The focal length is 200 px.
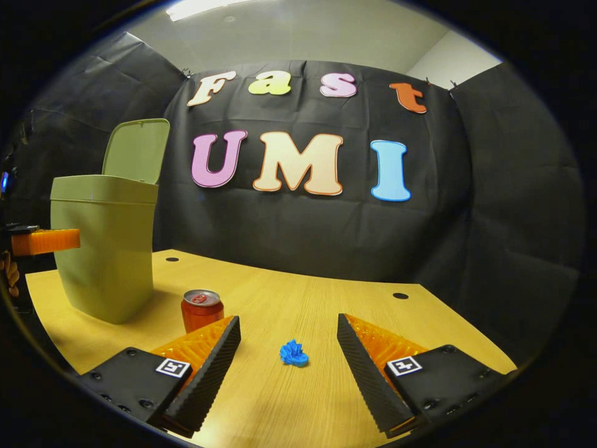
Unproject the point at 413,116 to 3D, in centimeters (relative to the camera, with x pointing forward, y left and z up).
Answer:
(73.9, -55.4, 60.4)

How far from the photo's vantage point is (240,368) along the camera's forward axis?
209mm

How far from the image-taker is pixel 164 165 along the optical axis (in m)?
0.908

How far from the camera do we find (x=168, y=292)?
40.9 cm

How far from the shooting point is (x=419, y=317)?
0.409 m

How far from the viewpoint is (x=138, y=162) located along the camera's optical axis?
0.353 metres

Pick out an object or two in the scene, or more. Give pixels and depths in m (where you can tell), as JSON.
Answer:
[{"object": "green garbage bin", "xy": [104, 249]}, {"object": "red pop can", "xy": [201, 309], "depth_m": 0.224}, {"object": "small blue crumpled paper", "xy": [293, 353], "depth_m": 0.246}, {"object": "wooden table", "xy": [296, 398], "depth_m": 0.160}]

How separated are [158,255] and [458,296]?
137.2cm

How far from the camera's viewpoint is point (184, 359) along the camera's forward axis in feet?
0.226

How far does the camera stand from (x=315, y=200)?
754 mm

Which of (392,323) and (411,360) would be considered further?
(392,323)

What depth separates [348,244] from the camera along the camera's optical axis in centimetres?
73.5

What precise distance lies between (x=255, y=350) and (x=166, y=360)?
10.07 inches

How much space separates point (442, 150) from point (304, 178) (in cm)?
66.2

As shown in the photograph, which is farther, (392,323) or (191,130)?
(191,130)

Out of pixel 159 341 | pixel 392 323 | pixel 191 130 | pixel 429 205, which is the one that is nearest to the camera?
pixel 159 341

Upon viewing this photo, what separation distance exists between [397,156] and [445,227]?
38.5cm

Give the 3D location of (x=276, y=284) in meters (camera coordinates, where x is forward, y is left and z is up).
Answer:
(0.589, 0.065, -0.205)
